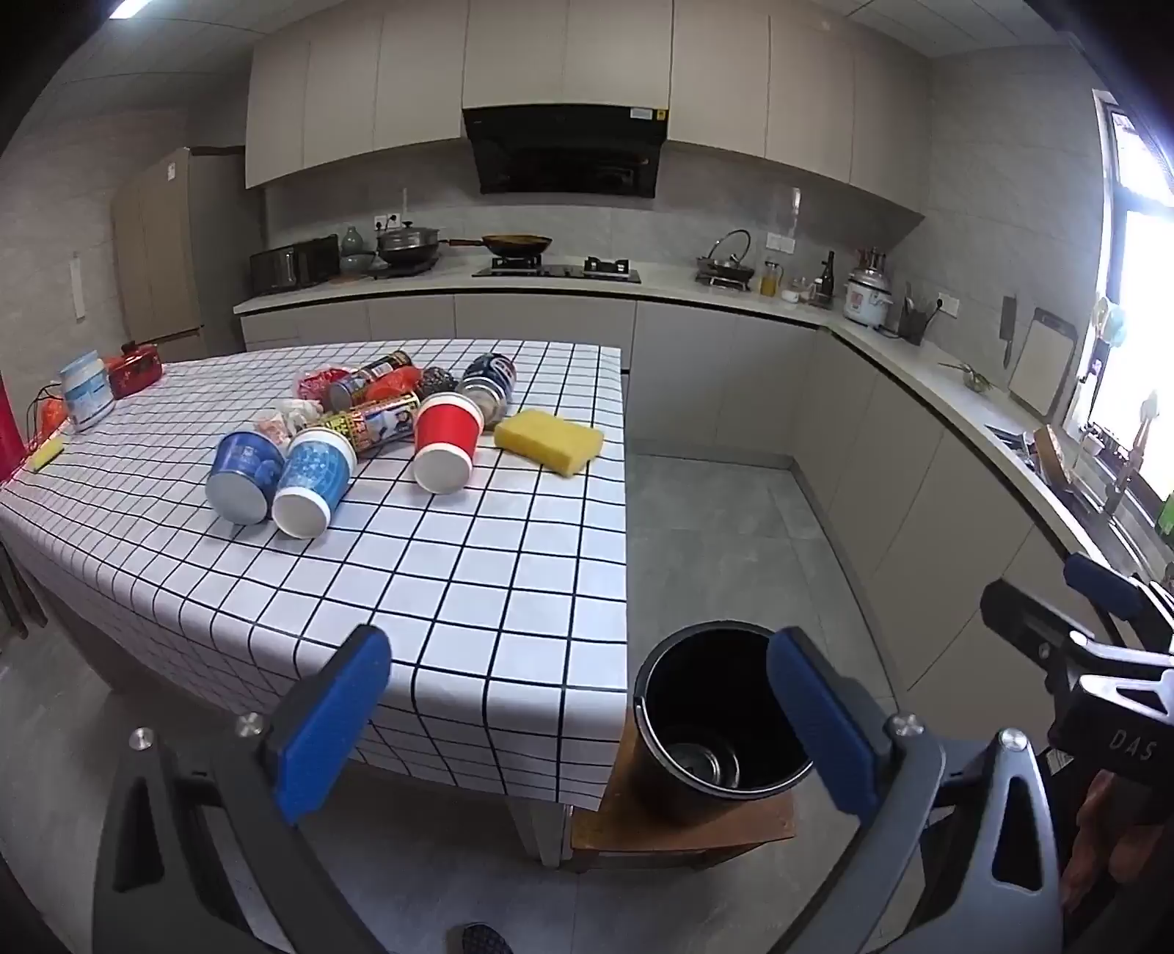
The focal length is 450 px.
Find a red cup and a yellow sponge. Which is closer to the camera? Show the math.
Red cup: pixel (450, 422), depth ≈ 38.6 cm
Yellow sponge: pixel (560, 445), depth ≈ 42.8 cm
Compare the depths: 38.6 < 42.8
Answer: red cup
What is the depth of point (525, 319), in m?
1.741
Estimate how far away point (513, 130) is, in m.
1.444
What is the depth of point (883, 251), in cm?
172.9
